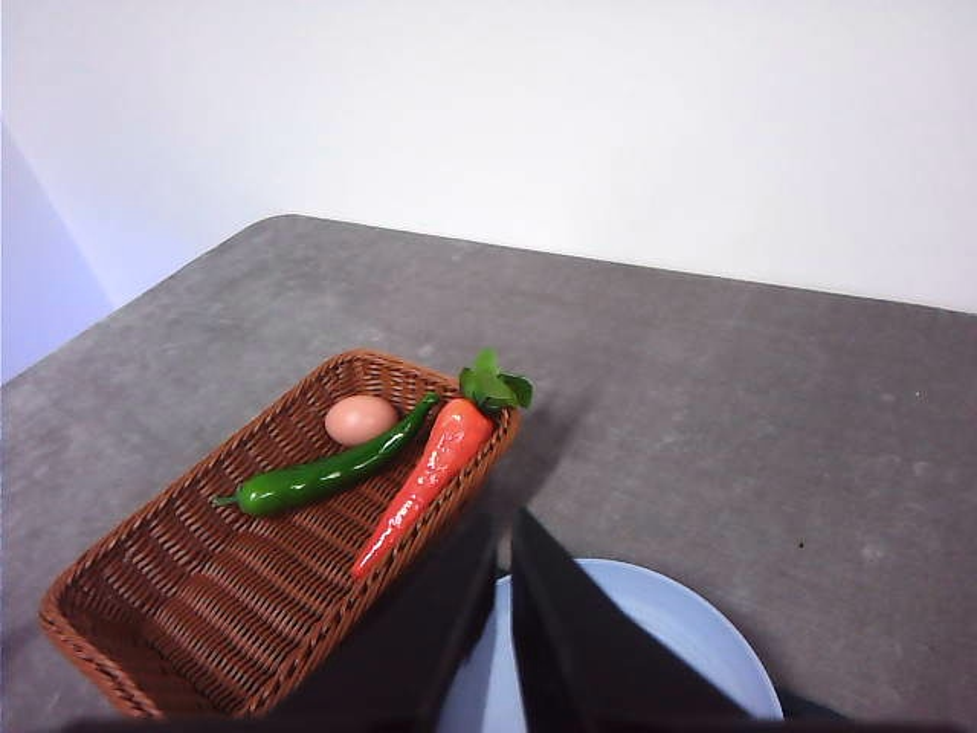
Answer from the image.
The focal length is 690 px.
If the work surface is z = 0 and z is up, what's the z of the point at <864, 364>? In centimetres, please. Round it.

0 cm

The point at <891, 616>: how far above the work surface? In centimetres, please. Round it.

0 cm

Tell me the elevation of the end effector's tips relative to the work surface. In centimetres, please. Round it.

29 cm

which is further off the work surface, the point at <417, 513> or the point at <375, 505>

The point at <417, 513>

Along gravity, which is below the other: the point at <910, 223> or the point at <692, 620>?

The point at <692, 620>

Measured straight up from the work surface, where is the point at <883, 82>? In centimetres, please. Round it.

19 cm

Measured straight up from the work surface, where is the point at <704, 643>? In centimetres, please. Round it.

2 cm

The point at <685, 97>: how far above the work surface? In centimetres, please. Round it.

18 cm

